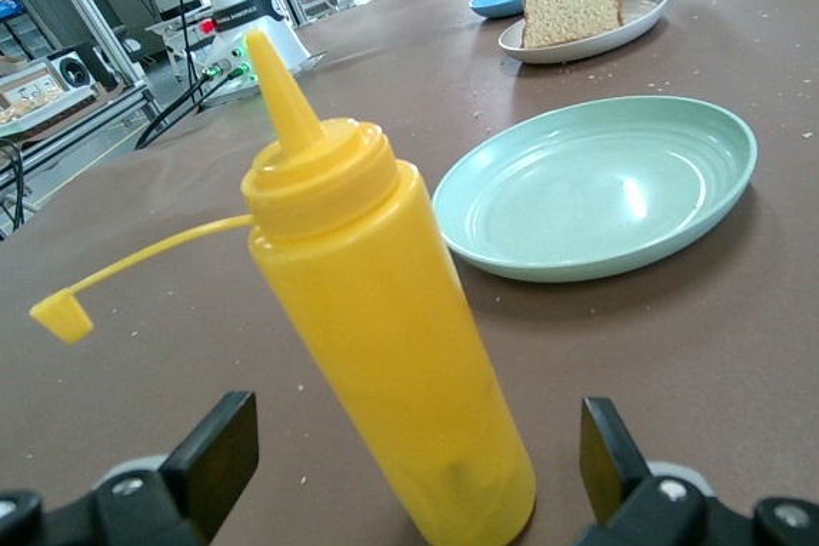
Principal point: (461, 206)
Tell me the x, y, z offset in inches from the gripper's fingertips to the yellow squeeze bottle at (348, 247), along camera axes x right, y down, z forward. -> (-0.6, -2.0, -1.5)
